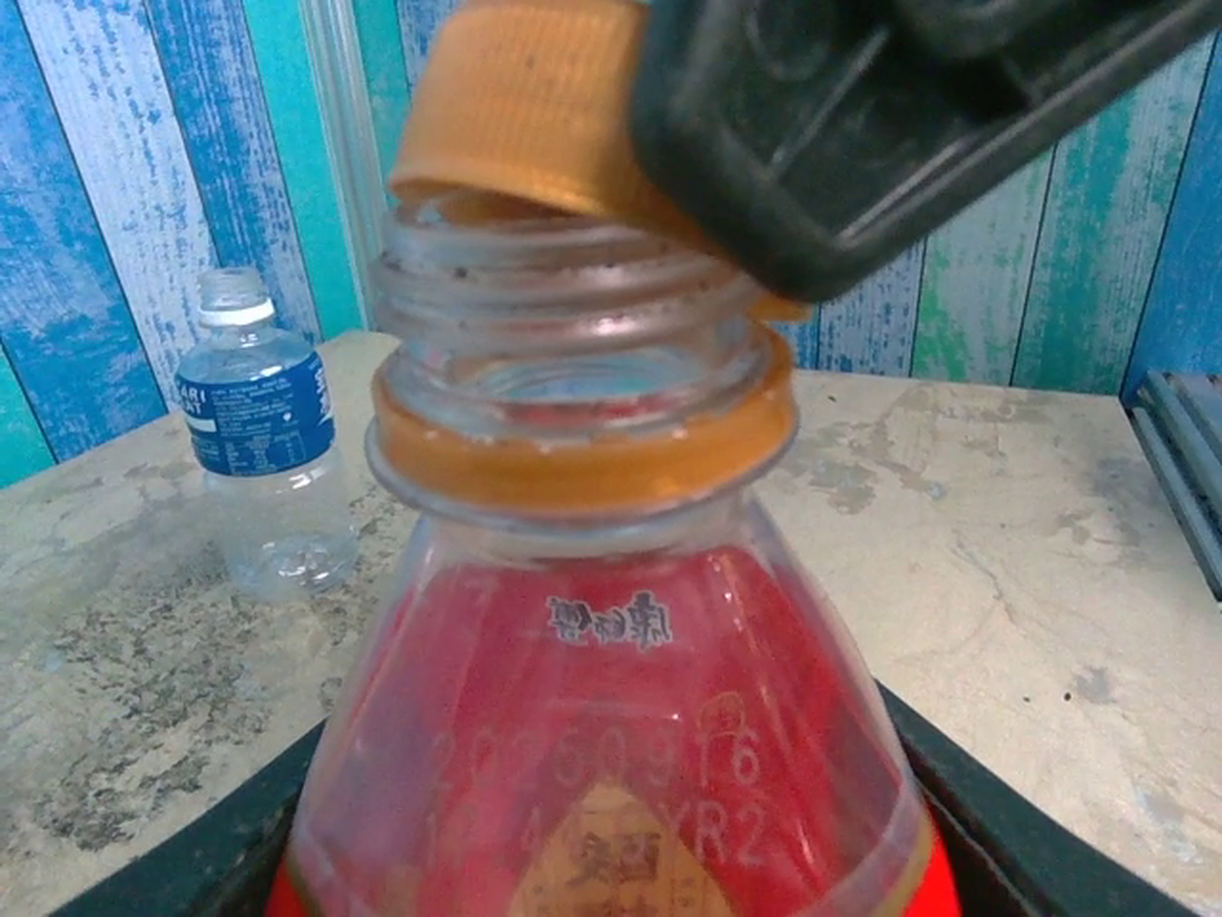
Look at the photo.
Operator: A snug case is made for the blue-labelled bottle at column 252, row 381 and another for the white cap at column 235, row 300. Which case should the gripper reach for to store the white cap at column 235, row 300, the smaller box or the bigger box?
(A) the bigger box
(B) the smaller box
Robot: (B)
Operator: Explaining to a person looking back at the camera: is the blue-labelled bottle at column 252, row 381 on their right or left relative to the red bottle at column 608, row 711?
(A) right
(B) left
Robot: (A)
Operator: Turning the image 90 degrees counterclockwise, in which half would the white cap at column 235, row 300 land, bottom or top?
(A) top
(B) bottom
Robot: (B)
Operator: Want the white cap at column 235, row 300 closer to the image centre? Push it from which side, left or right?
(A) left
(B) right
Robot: (A)
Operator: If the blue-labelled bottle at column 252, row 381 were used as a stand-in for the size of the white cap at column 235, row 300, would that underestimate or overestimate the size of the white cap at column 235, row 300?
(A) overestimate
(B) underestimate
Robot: (A)
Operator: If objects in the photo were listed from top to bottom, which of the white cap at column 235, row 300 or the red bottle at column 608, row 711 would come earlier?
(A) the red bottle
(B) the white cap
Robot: (B)
